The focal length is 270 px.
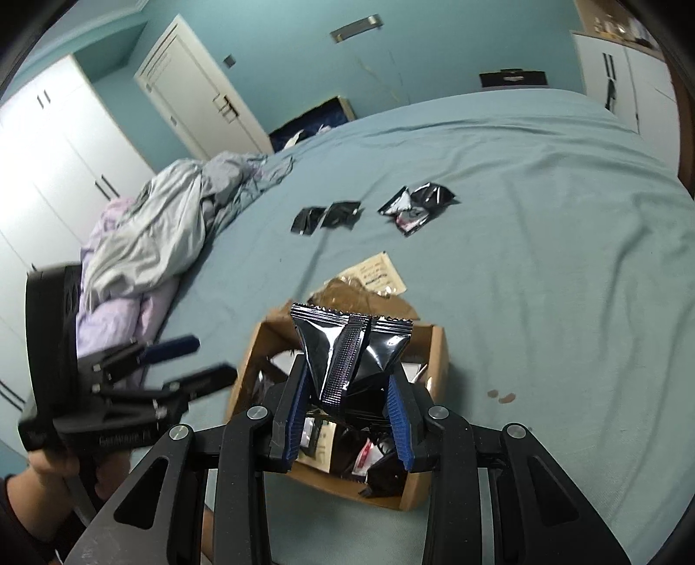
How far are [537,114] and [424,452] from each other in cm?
72.8

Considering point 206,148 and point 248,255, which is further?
point 206,148

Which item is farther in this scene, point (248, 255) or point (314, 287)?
point (248, 255)

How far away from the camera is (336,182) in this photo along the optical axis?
1.843ft

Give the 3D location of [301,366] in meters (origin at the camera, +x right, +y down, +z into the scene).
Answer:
(-0.018, 0.029, 0.105)

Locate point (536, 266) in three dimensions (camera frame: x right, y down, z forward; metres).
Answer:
(0.209, -0.030, 0.239)

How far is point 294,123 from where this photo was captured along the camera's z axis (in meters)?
1.666

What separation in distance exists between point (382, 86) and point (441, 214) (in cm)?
161.3

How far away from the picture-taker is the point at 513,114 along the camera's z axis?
1.449ft

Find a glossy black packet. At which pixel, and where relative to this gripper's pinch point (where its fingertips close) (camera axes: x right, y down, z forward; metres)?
[348, 348], offset (0.000, -0.015, -0.023)

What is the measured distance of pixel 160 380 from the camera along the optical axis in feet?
1.416

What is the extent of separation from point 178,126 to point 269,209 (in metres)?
2.501

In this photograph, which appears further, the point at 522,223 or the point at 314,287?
the point at 314,287

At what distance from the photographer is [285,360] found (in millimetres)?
262

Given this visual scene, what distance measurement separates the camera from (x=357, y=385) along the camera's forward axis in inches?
3.85

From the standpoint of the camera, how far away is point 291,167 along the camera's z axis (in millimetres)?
793

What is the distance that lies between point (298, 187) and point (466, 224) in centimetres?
46.1

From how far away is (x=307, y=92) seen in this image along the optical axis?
1522 mm
